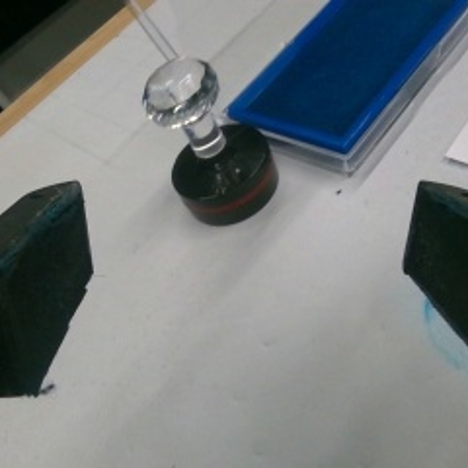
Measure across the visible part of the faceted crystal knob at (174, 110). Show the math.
Real size ≈ 2.9 cm
Endpoints: (146, 114), (212, 105)
Apparent size = √((212 − 146)² + (114 − 105)²) = 67 px
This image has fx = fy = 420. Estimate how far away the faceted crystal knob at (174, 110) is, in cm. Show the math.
Distance from the camera = focal length × real size ÷ apparent size = 420 × 2.9 ÷ 67 = 18.2 cm
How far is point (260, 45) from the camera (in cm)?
30.3
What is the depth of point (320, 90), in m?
0.228
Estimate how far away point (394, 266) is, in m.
0.169
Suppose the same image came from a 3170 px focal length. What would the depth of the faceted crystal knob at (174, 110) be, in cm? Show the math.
Distance from the camera = focal length × real size ÷ apparent size = 3170 × 2.9 ÷ 67 = 137.2 cm
